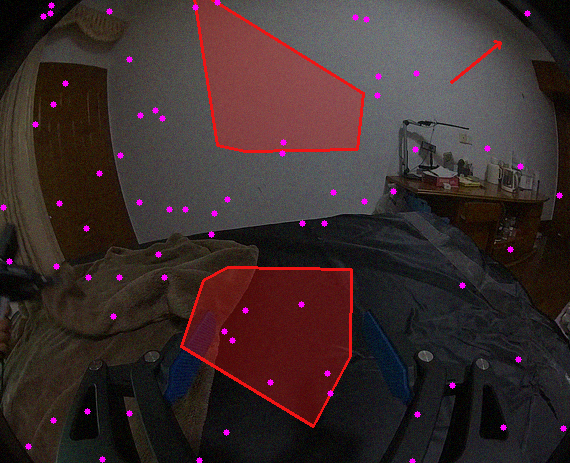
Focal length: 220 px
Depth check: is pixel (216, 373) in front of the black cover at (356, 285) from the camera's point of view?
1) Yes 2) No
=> 1
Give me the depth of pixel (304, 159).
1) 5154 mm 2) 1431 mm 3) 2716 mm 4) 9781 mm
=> 2
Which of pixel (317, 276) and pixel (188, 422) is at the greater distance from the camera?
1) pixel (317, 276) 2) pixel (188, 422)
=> 1
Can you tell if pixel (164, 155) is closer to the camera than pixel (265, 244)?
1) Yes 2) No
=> 2
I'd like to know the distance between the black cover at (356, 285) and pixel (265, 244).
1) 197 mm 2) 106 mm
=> 1
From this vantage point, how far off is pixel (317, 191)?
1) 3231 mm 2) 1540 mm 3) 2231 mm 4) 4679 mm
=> 2
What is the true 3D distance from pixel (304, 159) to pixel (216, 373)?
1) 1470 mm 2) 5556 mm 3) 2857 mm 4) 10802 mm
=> 1
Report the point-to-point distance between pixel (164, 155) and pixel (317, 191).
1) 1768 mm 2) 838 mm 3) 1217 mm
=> 3
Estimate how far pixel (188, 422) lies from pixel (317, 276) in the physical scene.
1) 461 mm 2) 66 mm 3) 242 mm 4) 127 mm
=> 3
